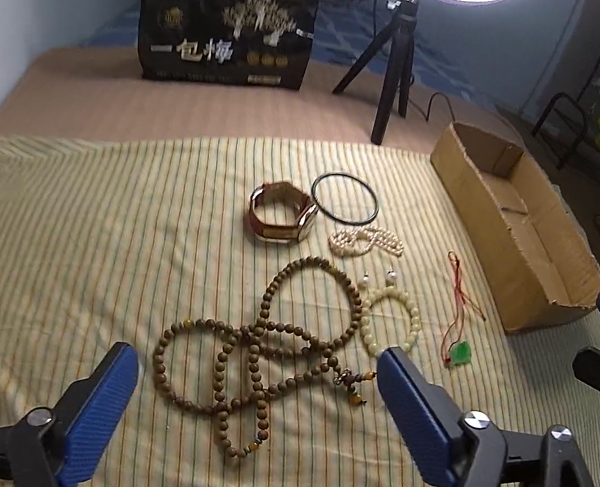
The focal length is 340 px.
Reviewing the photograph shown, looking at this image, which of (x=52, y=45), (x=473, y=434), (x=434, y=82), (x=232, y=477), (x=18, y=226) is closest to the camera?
(x=473, y=434)

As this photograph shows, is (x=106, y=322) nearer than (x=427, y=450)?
No

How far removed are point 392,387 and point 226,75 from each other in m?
0.44

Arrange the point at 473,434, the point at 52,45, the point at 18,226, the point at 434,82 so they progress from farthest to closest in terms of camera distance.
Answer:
the point at 434,82 > the point at 52,45 > the point at 18,226 > the point at 473,434

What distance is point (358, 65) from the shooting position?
438 mm

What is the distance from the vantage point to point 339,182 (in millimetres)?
344

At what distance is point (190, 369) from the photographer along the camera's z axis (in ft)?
0.66

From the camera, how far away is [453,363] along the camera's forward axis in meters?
0.25

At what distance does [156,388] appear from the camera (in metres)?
0.19

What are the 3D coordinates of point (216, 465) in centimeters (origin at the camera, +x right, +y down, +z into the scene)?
(-4.6, 13.4, 16.8)

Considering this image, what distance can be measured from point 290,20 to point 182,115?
196 mm

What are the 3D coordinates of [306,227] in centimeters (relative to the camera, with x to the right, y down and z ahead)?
(0.6, -1.4, 28.1)

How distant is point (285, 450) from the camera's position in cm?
18.4

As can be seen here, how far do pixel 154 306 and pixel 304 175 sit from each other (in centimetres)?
19.5

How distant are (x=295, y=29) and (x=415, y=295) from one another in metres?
0.36

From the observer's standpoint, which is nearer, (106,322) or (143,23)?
(106,322)

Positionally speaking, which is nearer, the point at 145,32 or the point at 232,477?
the point at 232,477

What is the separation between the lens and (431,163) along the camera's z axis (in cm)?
42.0

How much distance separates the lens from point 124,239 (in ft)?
0.80

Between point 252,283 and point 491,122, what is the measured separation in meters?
0.65

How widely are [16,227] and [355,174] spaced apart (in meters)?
0.34

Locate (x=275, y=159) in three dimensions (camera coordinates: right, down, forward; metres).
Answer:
(-0.024, -0.087, 0.343)

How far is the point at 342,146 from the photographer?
0.38 m
